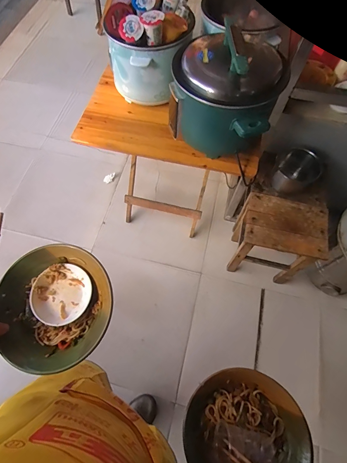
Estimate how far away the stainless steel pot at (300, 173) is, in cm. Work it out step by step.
Opposite edges: (272, 171), (322, 171)
Physical span ≈ 20.7 cm
Span in pixels = 322 - 272 = 50 px
Focal length ≈ 290 px
Depth = focal length × physical span / span in pixels = 290 × 20.7 / 50 = 120.1 cm
